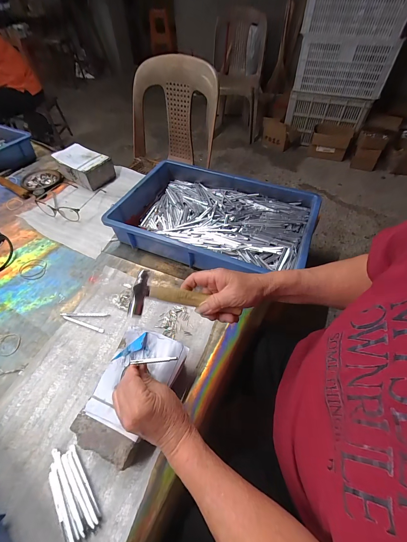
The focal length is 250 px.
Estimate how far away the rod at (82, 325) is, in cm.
46.5
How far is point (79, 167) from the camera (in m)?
0.727
